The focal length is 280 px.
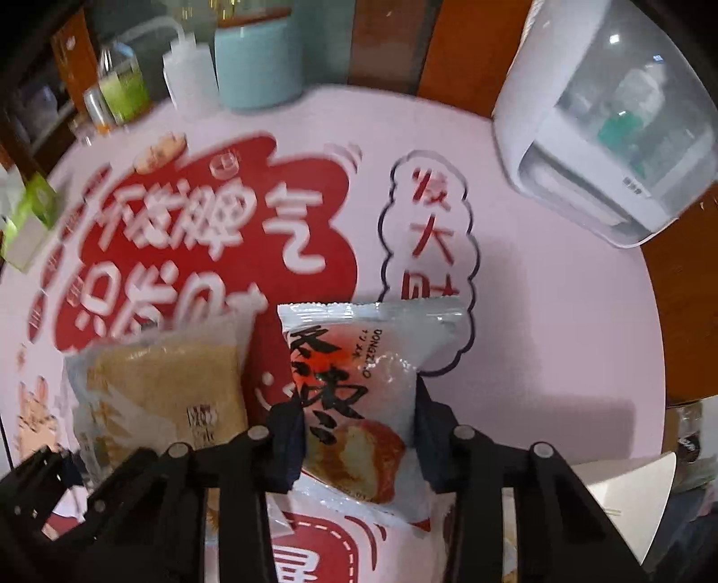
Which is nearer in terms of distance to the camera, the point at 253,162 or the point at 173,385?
the point at 173,385

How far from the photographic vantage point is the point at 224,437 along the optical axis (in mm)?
127

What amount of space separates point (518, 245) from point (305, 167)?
0.22m

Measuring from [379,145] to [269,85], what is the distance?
160 mm

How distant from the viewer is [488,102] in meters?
0.28

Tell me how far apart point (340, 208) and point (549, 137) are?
0.21 metres

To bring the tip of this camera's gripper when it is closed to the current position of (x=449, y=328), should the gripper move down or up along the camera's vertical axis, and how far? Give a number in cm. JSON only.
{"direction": "up", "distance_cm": 2.8}

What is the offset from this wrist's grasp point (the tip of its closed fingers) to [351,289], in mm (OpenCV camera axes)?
(-7, -50, 67)

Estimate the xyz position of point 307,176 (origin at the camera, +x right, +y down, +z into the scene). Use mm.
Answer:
(-48, -122, 229)

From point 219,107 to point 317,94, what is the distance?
0.454ft

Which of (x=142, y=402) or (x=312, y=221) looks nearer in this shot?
(x=142, y=402)

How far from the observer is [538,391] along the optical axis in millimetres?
182

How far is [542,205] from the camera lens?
0.25 meters

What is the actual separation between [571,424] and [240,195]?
0.36m

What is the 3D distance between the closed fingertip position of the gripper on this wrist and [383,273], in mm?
98

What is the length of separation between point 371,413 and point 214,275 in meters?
0.17

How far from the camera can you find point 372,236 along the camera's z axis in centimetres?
21.2

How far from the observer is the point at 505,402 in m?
0.18

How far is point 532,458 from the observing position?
61 millimetres

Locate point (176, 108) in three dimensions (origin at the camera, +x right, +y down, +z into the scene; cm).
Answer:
(-29.3, -32.0, 27.3)

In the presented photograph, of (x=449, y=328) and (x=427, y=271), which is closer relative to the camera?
(x=449, y=328)

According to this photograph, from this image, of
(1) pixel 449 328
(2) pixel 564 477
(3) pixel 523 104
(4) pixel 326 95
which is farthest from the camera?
(4) pixel 326 95

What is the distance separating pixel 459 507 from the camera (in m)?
0.05

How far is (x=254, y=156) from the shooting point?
235 mm

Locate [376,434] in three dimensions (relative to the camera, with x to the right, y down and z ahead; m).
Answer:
(0.006, 0.045, 0.091)

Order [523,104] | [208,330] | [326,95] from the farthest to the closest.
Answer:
[326,95], [523,104], [208,330]

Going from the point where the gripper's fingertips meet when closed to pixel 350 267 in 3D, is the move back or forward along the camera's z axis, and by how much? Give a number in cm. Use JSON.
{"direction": "forward", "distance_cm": 7.3}
